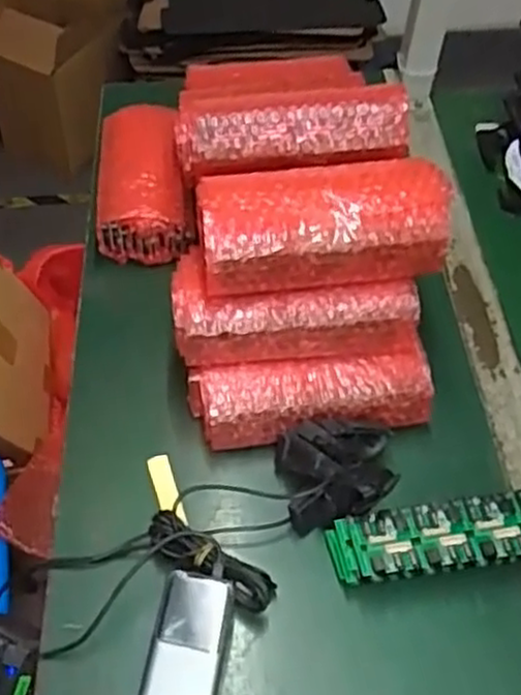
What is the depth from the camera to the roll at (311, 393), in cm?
69.3
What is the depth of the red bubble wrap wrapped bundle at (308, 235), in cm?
66.1
